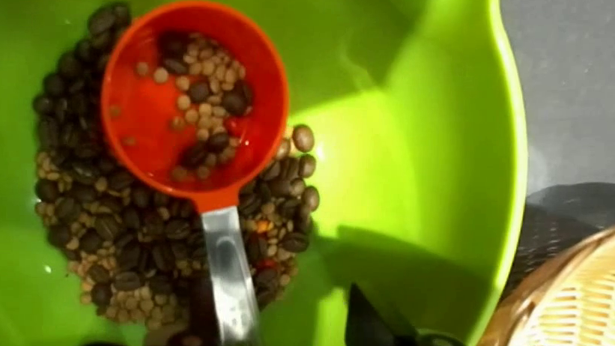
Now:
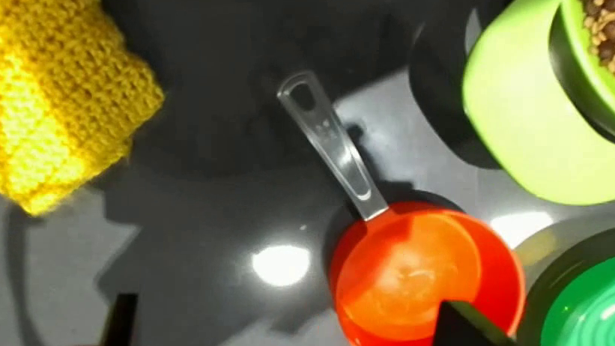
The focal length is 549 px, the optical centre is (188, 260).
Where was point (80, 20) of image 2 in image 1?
out of view
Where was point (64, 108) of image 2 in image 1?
out of view
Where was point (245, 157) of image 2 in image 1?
out of view
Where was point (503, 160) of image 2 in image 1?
out of view
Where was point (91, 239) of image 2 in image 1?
out of view
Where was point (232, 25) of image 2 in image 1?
out of view
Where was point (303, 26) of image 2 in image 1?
out of view
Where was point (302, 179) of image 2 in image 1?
out of view
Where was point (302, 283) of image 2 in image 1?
out of view
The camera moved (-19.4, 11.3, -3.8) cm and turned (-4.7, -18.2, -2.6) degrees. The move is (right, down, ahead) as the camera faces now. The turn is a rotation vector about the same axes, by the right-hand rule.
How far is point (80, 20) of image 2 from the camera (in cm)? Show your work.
Match in image 1: out of view, so can't triangulate
Depth by eye ≈ 28.3 cm
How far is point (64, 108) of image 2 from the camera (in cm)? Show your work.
Match in image 1: out of view, so can't triangulate
Depth by eye ≈ 28.9 cm
